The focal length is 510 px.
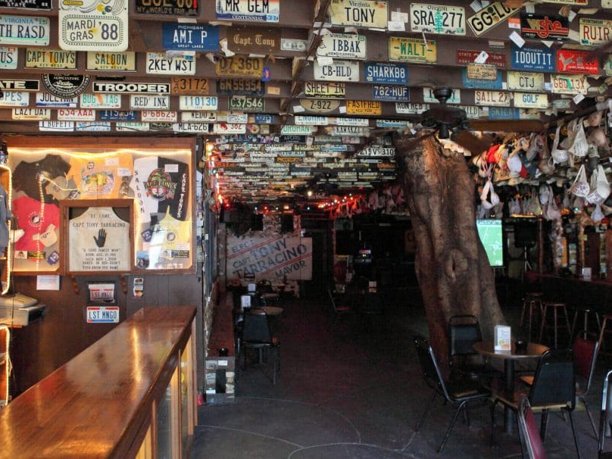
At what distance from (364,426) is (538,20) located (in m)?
3.60

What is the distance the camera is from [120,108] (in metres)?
4.46

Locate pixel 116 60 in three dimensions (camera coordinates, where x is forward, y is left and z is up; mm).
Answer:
(3627, 1334, 1186)

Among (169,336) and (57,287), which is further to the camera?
(57,287)

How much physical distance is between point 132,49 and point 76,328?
124 inches

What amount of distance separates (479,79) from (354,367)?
431 cm

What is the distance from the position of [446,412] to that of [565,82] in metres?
3.27

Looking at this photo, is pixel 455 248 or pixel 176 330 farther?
pixel 455 248

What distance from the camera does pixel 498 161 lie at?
20.5 feet

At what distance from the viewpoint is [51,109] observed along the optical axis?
466cm

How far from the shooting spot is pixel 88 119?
15.7 feet

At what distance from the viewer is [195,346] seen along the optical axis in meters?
4.98

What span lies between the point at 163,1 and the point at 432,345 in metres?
5.22

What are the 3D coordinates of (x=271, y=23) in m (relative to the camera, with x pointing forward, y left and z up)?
(2.93, 0.20, 1.18)

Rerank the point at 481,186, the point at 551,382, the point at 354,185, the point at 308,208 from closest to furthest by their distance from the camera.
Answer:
the point at 551,382 < the point at 481,186 < the point at 354,185 < the point at 308,208

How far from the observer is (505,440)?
437cm

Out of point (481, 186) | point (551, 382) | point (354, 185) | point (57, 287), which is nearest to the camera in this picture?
point (551, 382)

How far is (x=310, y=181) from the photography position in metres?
10.6

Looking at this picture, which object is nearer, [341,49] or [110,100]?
[341,49]

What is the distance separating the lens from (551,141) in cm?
559

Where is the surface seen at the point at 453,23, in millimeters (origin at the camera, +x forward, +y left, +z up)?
(3133, -908, 1266)

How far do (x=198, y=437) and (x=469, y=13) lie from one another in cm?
391

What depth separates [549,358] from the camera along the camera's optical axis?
13.2 feet
